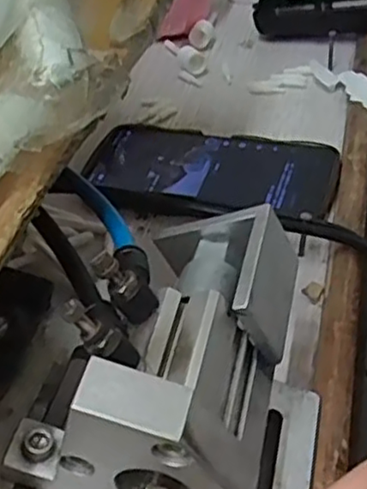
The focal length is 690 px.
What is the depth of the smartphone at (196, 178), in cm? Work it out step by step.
Edge pixels: (83, 165), (335, 191)
Real span parallel to the image plane ≈ 17.1 cm
Span in the image = sqrt((335 - 83)^2 + (191 - 165)^2) = 253 px
Depth = focal length * real span / span in the image = 690 * 17.1 / 253 = 46.6 cm
